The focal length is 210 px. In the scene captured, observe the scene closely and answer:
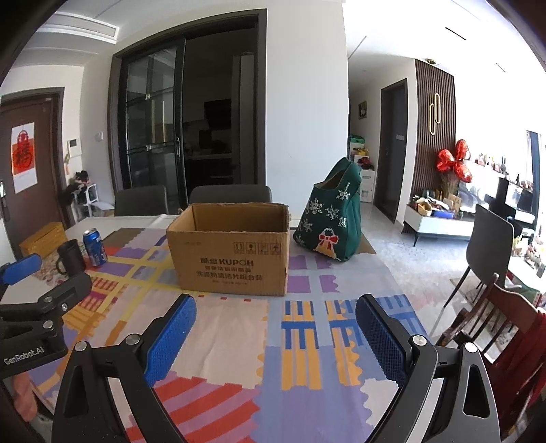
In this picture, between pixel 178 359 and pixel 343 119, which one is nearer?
pixel 178 359

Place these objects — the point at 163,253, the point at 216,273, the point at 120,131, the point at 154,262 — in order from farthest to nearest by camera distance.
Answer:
the point at 120,131, the point at 163,253, the point at 154,262, the point at 216,273

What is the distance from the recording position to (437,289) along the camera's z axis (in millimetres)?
1389

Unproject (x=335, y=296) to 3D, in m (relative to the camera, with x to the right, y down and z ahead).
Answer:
(0.125, 0.129, 0.417)

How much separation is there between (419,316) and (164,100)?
2667mm

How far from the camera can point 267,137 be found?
1386mm

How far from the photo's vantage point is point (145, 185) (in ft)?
5.670

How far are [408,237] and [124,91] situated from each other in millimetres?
3578

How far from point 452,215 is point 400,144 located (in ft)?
4.292

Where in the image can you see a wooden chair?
(520,303)

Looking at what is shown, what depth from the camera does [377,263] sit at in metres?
0.517

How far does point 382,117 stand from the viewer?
275.1 centimetres

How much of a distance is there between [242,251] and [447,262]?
7.872 ft

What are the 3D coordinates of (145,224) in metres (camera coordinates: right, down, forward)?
(-0.549, -0.042, 0.762)

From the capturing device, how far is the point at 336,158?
1.433m

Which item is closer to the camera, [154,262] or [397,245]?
[154,262]

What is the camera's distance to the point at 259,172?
1.504 meters

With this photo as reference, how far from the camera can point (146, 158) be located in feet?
5.271
